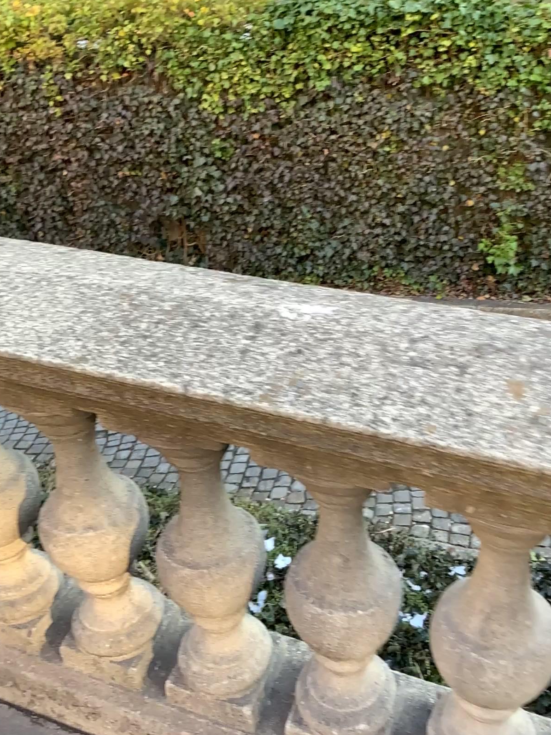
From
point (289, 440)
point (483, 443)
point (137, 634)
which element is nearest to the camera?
point (483, 443)

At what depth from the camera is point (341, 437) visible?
33.9 inches

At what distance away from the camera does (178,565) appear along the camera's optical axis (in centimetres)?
128

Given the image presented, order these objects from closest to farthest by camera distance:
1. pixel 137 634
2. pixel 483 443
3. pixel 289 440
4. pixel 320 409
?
pixel 483 443 < pixel 320 409 < pixel 289 440 < pixel 137 634

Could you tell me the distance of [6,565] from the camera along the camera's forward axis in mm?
1578

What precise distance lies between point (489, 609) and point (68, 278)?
0.82 meters

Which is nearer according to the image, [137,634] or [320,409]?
[320,409]

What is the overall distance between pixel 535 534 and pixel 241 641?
72 centimetres

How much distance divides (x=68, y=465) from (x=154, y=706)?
563mm

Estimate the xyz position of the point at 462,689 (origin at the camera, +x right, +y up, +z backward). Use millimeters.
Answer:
(294, -506, -1143)

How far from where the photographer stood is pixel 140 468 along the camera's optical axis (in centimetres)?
445

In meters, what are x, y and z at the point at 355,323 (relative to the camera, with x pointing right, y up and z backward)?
(0.11, 0.06, -0.99)

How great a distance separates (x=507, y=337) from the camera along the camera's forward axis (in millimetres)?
950

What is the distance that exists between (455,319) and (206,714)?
978 mm

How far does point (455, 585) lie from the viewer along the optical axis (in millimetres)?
1138

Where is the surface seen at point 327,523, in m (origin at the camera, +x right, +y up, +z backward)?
(0.08, -0.25, -1.16)

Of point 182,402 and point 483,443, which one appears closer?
point 483,443

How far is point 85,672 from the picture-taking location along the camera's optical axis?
1.57 meters

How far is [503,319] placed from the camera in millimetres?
994

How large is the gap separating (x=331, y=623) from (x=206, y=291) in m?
0.58

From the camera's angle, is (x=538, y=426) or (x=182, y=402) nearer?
(x=538, y=426)

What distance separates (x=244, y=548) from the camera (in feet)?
4.45

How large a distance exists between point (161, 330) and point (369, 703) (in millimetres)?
838
